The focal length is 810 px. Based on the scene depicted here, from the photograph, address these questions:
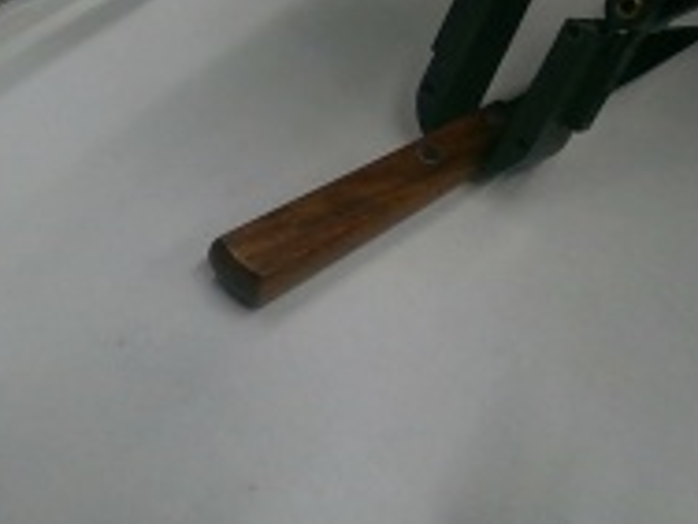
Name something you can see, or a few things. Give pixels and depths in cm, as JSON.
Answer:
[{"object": "knife handle", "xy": [350, 209], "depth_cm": 18.6}]

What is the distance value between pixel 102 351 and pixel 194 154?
0.065 m

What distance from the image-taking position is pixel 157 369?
15.5 cm

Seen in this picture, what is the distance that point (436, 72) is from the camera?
21.6cm

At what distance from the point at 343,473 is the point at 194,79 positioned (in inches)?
4.88

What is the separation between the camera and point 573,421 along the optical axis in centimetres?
16.8

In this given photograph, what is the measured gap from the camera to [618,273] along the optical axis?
0.203m

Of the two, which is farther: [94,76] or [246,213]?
[94,76]

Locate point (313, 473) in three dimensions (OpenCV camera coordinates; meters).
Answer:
(-0.007, 0.039, 0.147)

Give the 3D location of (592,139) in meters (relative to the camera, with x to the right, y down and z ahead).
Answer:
(0.068, -0.034, 0.240)

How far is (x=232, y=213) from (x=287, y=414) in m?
0.056

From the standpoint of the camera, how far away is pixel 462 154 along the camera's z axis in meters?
0.209

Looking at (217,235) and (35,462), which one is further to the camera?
(217,235)

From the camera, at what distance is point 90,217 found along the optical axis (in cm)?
17.9

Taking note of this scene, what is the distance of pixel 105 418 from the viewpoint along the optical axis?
0.145m

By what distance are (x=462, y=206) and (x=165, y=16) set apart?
108 millimetres

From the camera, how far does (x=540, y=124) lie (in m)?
0.203

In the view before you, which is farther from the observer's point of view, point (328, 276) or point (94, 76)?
point (94, 76)
